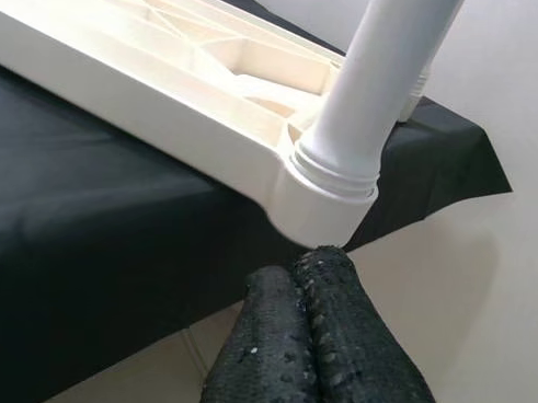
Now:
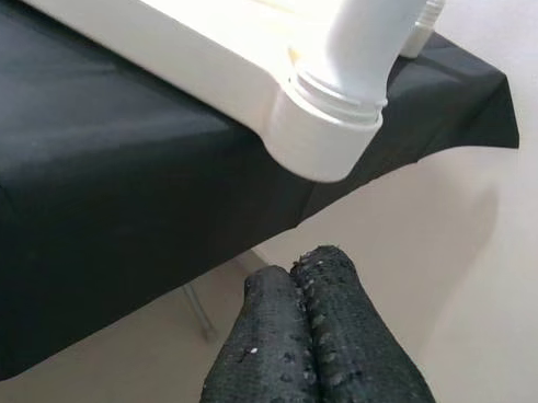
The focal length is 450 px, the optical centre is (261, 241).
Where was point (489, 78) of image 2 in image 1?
[466, 133]
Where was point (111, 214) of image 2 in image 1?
[119, 263]
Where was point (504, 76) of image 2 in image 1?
[481, 131]
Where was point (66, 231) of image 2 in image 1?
[79, 279]
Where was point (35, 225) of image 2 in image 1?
[52, 273]
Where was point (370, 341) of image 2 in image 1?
on the gripper
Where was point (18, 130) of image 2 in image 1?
[39, 190]
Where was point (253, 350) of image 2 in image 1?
on the gripper
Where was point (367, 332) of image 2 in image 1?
on the gripper
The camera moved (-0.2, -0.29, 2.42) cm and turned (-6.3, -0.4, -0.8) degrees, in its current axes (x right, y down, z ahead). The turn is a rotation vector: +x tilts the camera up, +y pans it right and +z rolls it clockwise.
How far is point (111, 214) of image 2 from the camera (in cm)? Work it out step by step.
In image 1: (119, 263)
Lens distortion: small
With the camera's turn undone = (119, 263) rotated by (6.3, 0.4, 0.8) degrees = (122, 212)
Parallax in x = 122 - 111 = 11 px
Pixels from centre = 122 - 261 = -139 px
Depth = (focal length * move right - pixels from centre * move ahead) / parallax = (450 * (-0.2) - (-139) * 2.42) / 11 = (-90 - (-336.38)) / 11 = 246.38 / 11 = 22.4 cm
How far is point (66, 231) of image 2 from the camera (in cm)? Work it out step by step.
In image 1: (79, 279)
Lens distortion: small
With the camera's turn undone = (79, 279) rotated by (6.3, 0.4, 0.8) degrees = (83, 227)
Parallax in x = 83 - 66 = 17 px
Pixels from centre = 83 - 261 = -178 px
Depth = (focal length * move right - pixels from centre * move ahead) / parallax = (450 * (-0.2) - (-178) * 2.42) / 17 = (-90 - (-430.76)) / 17 = 340.76 / 17 = 20.0 cm
